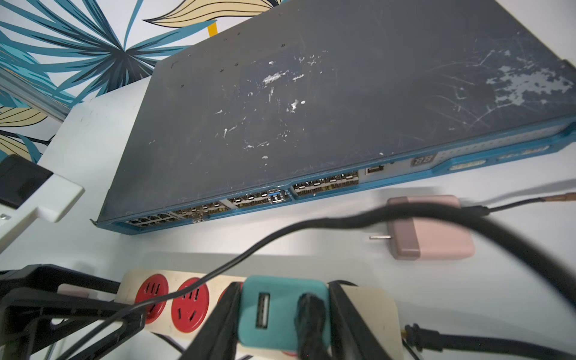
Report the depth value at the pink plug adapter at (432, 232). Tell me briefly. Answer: Estimated at 13.9 centimetres.
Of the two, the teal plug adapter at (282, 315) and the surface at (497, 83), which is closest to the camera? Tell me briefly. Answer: That's the teal plug adapter at (282, 315).
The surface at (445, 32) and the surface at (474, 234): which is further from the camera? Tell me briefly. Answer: I think the surface at (445, 32).
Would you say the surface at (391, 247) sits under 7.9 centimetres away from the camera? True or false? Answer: false
